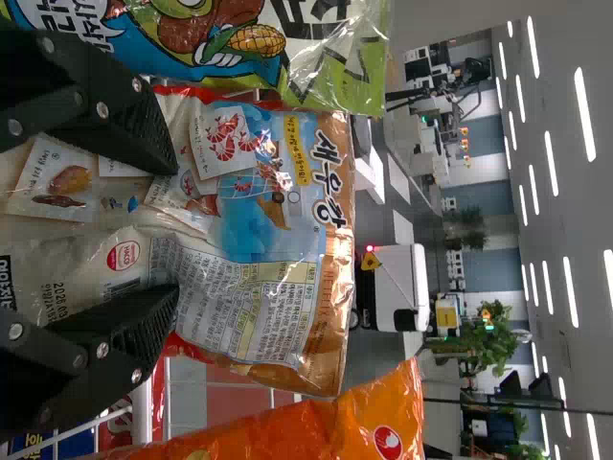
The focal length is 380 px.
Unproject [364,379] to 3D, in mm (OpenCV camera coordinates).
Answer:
(513, 1450, 3600)

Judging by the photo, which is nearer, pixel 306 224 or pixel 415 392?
pixel 306 224

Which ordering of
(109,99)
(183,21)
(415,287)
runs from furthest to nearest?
(415,287)
(183,21)
(109,99)

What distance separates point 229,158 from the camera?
156 mm

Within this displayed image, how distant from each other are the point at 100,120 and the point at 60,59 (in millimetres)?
18

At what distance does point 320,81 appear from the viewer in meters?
0.191

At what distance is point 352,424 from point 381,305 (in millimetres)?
3009

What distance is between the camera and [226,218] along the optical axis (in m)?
0.153

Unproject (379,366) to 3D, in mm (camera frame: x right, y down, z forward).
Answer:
(747, 1507, 4078)

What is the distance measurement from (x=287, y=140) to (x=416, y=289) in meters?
2.993

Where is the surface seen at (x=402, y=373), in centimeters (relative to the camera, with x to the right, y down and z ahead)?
(5.5, 8.7, 22.4)

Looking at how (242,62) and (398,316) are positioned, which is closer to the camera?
(242,62)

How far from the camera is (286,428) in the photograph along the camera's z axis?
0.191 metres

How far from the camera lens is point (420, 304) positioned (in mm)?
2969

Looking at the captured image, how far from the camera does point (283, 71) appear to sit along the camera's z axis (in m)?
0.187

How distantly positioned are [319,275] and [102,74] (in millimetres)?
102

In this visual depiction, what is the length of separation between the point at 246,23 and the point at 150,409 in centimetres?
23.3

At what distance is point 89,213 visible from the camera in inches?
5.28

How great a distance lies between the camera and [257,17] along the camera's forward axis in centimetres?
17.8

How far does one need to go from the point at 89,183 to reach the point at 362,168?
199.0 centimetres

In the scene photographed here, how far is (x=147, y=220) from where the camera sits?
0.454ft

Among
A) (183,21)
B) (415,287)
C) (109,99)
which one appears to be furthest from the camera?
(415,287)
